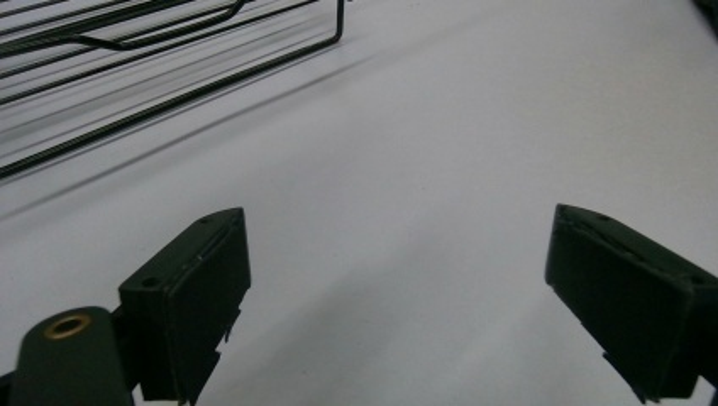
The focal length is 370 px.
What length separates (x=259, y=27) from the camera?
250mm

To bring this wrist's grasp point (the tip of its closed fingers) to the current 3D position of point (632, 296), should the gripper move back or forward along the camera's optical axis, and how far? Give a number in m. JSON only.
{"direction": "back", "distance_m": 0.043}

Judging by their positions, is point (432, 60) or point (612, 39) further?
point (612, 39)

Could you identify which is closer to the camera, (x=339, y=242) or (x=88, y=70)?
(x=339, y=242)

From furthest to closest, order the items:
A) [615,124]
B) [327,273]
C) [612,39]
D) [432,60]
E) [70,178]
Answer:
1. [612,39]
2. [432,60]
3. [615,124]
4. [70,178]
5. [327,273]

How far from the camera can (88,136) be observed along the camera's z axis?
187 millimetres

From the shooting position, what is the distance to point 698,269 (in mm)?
63

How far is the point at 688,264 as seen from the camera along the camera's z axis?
0.065 meters

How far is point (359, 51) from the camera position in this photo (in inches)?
9.39

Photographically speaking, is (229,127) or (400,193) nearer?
(400,193)

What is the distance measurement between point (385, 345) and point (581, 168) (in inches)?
5.38

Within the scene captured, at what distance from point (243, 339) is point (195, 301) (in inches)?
2.87

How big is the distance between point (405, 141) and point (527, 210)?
6.9 cm

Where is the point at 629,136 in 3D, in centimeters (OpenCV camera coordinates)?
(14.9, -3.7, 20.2)

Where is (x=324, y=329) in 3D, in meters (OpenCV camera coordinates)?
(-0.013, 0.047, 0.137)

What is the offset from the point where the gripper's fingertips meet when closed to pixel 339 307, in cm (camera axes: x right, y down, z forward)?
(-1.7, 3.3, 2.9)

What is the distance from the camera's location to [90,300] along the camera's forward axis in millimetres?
140

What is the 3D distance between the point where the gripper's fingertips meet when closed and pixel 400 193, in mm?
62

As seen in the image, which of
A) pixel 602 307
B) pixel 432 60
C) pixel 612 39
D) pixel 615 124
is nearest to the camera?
pixel 602 307

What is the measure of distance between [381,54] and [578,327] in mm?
187

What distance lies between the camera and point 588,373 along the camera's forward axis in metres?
0.131

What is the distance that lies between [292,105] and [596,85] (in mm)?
188

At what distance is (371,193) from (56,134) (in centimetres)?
16.5

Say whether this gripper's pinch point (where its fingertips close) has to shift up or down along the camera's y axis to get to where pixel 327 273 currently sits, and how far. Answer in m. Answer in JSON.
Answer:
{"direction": "down", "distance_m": 0.021}

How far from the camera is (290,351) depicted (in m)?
0.132

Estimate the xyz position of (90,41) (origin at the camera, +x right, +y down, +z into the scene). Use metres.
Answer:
(-0.169, -0.102, 0.230)

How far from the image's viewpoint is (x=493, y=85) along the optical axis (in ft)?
0.732
